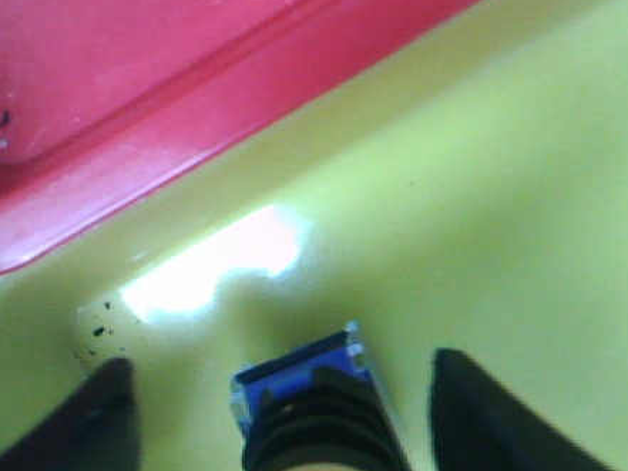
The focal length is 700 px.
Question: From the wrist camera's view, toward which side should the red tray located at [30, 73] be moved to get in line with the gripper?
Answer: right

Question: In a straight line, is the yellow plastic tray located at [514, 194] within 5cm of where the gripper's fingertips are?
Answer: no

